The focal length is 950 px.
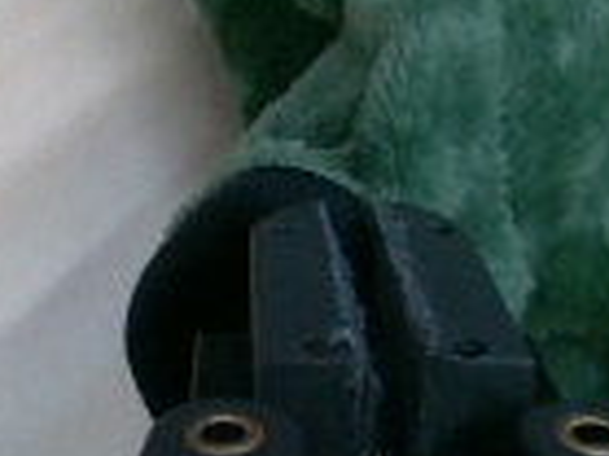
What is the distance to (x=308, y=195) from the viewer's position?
113 mm

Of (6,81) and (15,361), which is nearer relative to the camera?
(15,361)

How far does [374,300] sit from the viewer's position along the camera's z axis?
0.10 m

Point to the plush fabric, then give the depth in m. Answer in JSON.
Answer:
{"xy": [567, 72], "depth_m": 0.175}

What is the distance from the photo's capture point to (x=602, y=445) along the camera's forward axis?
0.239ft

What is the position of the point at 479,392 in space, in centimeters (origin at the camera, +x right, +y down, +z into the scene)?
(1.4, 1.3, 7.8)

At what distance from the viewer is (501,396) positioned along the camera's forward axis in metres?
0.08

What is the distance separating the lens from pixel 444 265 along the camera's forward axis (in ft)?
0.30

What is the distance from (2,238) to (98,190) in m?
0.03

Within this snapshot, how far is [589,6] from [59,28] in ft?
0.48

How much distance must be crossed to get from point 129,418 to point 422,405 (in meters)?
0.13

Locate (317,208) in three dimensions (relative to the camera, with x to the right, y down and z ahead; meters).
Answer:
(0.001, -0.002, 0.109)

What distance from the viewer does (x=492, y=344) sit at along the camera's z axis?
0.08 m

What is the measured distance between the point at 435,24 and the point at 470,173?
2.5cm

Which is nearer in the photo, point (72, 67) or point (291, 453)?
point (291, 453)

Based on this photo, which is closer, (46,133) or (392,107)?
(392,107)

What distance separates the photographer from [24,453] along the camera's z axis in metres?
0.19

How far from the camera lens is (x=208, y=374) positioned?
8.9cm
